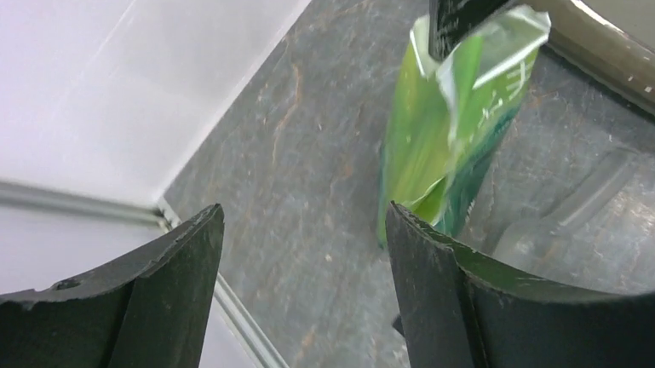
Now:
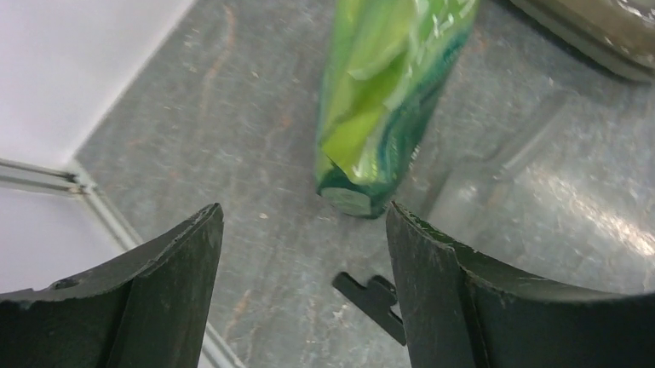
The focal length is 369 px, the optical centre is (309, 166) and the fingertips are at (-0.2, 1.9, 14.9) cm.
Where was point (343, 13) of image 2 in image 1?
[402, 102]
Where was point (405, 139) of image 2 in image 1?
[460, 197]
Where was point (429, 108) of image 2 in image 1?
[483, 169]
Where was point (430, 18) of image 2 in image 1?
[479, 110]
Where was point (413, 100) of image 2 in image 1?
[467, 167]
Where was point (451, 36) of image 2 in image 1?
[502, 113]
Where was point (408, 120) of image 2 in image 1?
[462, 182]
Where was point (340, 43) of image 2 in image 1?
[400, 129]
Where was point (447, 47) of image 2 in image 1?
[498, 122]
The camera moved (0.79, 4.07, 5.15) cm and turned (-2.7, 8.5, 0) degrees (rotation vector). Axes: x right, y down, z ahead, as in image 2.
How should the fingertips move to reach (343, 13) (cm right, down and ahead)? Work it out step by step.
Match in image 1: (402, 102)
Lens distortion: small
With the camera's turn undone = (402, 102) rotated by (2.7, -8.5, 0) degrees = (346, 86)
Shift in y = 86 - 13 = 73 px
Pixels from centre = 86 - 166 = -80 px
Depth = (focal length * move down - pixels from centre * move ahead) / shift = (369 * 4.07 - (-80) * 5.15) / 73 = (1501.83 - (-412)) / 73 = 1913.83 / 73 = 26.2 cm
Right of the camera ~ 2.5 cm
Down from the camera ~ -11.0 cm
From the fingertips = (right, down, depth) - fingertips = (2.5, -11.0, 26.2) - (-0.2, 1.9, 14.9) = (2.7, -12.9, 11.3) cm
If I closed now, would that point be between the fingertips? no
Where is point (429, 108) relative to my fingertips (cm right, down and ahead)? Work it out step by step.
Match in image 1: (483, 169)
Lens distortion: small
With the camera's turn undone = (483, 169) rotated by (2.7, -8.5, 0) degrees = (420, 152)
Shift in y = 152 - 108 = 44 px
Pixels from centre = 152 - 166 = -14 px
Depth = (focal length * move down - pixels from centre * move ahead) / shift = (369 * 4.07 - (-14) * 5.15) / 44 = (1501.83 - (-72.1)) / 44 = 1573.93 / 44 = 35.8 cm
Right of the camera = (x - centre x) * depth / focal length = (429 - 309) * 35.8 / 369 = 11.6 cm
Down from the camera = (y - centre y) * depth / focal length = (108 - 166) * 35.8 / 369 = -5.6 cm
From the fingertips = (right, down, depth) - fingertips = (11.6, -5.6, 35.8) - (-0.2, 1.9, 14.9) = (11.8, -7.5, 20.9) cm
If I closed now, would that point be between the fingertips? no
